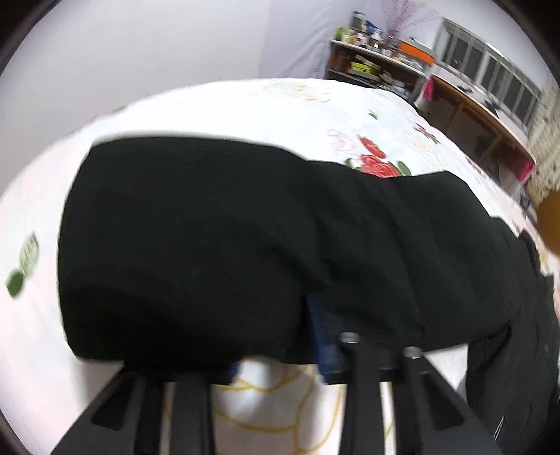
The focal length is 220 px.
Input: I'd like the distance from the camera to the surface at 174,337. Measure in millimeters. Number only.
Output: 74
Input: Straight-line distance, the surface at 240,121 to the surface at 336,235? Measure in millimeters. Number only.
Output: 166
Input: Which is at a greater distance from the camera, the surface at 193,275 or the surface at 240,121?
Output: surface at 240,121
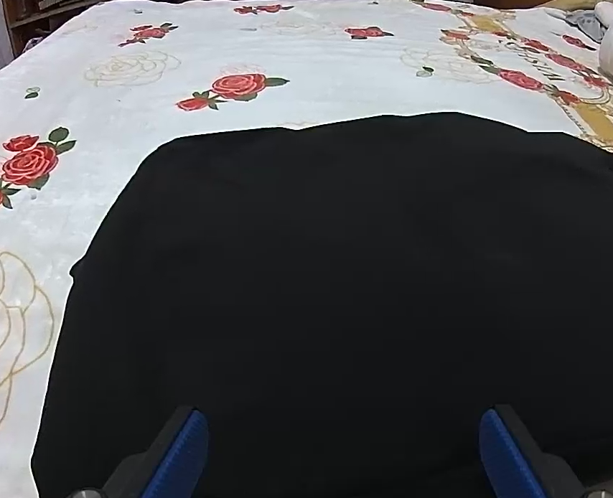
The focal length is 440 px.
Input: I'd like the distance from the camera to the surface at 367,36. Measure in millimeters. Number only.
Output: 862
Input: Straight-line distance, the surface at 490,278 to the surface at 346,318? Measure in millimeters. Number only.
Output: 94
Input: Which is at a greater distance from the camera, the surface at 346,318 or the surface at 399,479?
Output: surface at 346,318
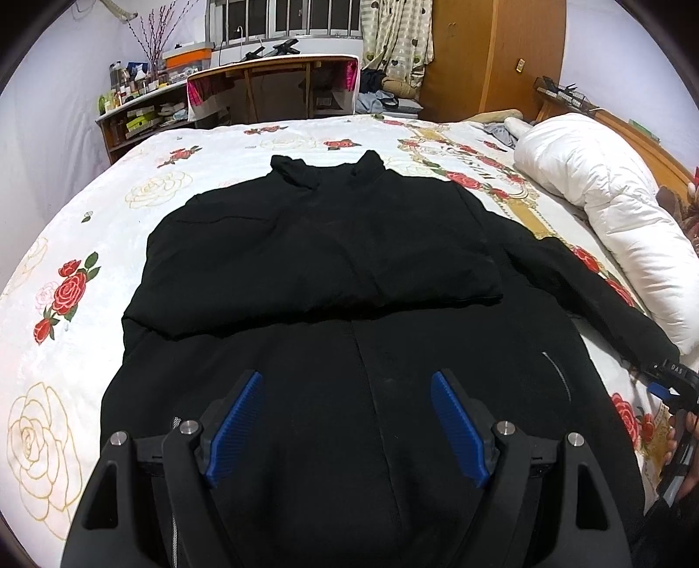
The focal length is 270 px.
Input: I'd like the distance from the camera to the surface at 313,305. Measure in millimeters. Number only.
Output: 226
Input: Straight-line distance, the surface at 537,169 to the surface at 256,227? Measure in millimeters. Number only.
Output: 785
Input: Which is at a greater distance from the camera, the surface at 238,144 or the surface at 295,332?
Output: surface at 238,144
